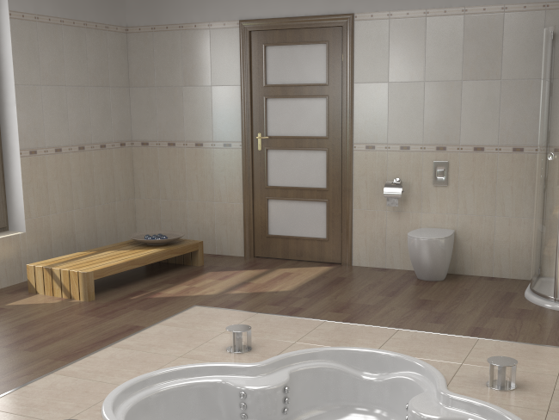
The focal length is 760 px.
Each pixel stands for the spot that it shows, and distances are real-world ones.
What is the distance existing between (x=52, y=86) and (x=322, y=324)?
320cm

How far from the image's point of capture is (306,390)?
4.29m

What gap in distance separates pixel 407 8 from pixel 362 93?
0.76 m

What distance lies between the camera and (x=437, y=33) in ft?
20.1

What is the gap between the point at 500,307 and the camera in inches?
207

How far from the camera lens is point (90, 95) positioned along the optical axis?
6.92 metres

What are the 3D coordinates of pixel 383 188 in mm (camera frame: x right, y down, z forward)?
(881, -185, 6493)

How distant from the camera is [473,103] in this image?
20.0 feet

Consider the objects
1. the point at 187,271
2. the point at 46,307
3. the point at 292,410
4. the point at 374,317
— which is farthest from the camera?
the point at 187,271

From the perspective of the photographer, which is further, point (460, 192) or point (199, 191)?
point (199, 191)

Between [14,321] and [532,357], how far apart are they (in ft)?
10.9

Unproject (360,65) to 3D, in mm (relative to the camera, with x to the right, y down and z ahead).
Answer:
(679, -1199, 6440)

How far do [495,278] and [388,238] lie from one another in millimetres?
956

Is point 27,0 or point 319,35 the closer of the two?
point 27,0

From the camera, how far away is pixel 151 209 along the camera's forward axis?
7521 millimetres

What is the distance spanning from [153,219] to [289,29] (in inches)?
89.7

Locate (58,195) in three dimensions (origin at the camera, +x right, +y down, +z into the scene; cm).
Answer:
(-190, -12, 658)

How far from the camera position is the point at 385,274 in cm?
632

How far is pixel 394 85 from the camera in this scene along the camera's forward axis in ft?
20.8

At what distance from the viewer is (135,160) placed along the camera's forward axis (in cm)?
753

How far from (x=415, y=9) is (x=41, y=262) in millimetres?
3566

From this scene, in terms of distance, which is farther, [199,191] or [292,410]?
[199,191]

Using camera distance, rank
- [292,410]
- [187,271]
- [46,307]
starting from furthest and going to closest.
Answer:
1. [187,271]
2. [46,307]
3. [292,410]
